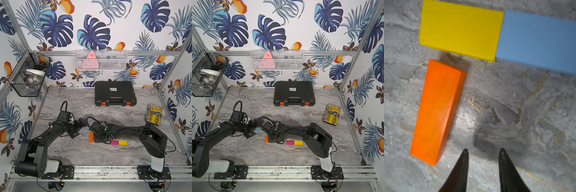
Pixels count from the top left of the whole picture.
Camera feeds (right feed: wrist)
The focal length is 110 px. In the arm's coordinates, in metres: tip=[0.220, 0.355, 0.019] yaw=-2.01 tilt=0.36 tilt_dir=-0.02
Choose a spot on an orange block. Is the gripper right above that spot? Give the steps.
Orange block: at (439, 113)
Spot straight below the gripper: (488, 148)
Gap right in the picture ≈ -0.040 m
Gap up in the picture ≈ 0.035 m
Picture right, in the arm's axes = (cos(yaw), sin(yaw)) = (cos(-2.01), sin(-2.01)) = (-0.425, -0.905)
Picture up, in the arm's axes = (-sin(yaw), cos(yaw)) = (0.905, -0.425)
Move = gap right × picture right + gap up × picture up = -0.040 × (-0.425, -0.905) + 0.035 × (0.905, -0.425) = (0.049, 0.021) m
Goal = tip + move = (0.220, 0.355) + (0.049, 0.021) = (0.269, 0.376) m
Length of the move = √(0.049² + 0.021²) = 0.053 m
Lined up (within 0.02 m)? 0.053 ≥ 0.02, so no
